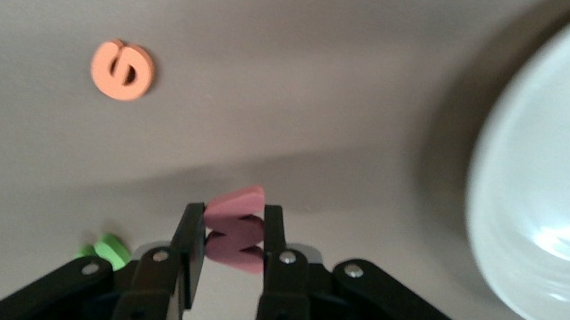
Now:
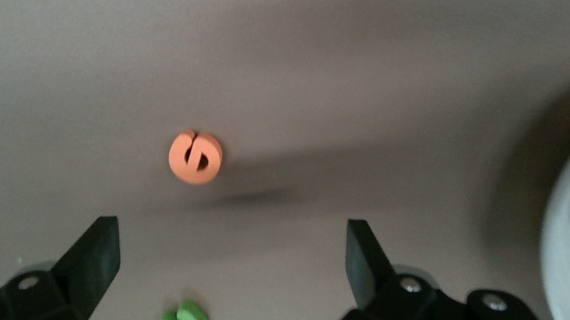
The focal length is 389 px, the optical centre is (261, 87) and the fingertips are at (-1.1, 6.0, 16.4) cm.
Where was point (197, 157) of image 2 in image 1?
[124, 69]
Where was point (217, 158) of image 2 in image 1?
[147, 74]
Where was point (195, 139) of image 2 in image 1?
[123, 49]
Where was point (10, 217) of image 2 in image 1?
out of view
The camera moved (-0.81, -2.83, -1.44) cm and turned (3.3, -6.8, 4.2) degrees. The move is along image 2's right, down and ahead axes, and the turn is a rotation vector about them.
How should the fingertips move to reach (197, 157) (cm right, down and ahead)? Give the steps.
Same point in image 1: (124, 69)
Lens distortion: small
Corrected for the turn = (124, 69) rotated by (-3.3, 6.8, -4.2) degrees = (174, 100)
Disparity in y = 100 - 157 = -57 px
Pixels from centre = 100 - 87 = 13 px
Depth = (focal length * move down - pixels from centre * move ahead) / disparity = (389 * (-2.83) - 13 * (-1.44)) / (-57) = (-1100.87 - (-18.72)) / (-57) = -1082.15 / (-57) = 19.0 cm
Right of the camera = (x - centre x) * depth / focal length = (197 - 261) * 19.0 / 389 = -3.1 cm
Down from the camera = (y - centre y) * depth / focal length = (157 - 87) * 19.0 / 389 = 3.4 cm
From the fingertips = (right, down, depth) - fingertips = (-3.1, 3.4, 19.0) - (-1.1, 6.0, 16.4) = (-2.0, -2.6, 2.6) cm
If I closed now, would that point be between the fingertips? no
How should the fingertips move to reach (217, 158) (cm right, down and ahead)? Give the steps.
Same point in image 1: (147, 74)
Lens distortion: small
Corrected for the turn = (147, 74) rotated by (-3.3, 6.8, -4.2) degrees = (196, 103)
Disparity in y = 103 - 158 = -55 px
Pixels from centre = 103 - 87 = 16 px
Depth = (focal length * move down - pixels from centre * move ahead) / disparity = (389 * (-2.83) - 16 * (-1.44)) / (-55) = (-1100.87 - (-23.04)) / (-55) = -1077.83 / (-55) = 19.6 cm
Right of the camera = (x - centre x) * depth / focal length = (217 - 261) * 19.6 / 389 = -2.2 cm
Down from the camera = (y - centre y) * depth / focal length = (158 - 87) * 19.6 / 389 = 3.6 cm
From the fingertips = (right, down, depth) - fingertips = (-2.2, 3.6, 19.6) - (-1.1, 6.0, 16.4) = (-1.1, -2.4, 3.2) cm
If I closed now, would that point be between the fingertips? no
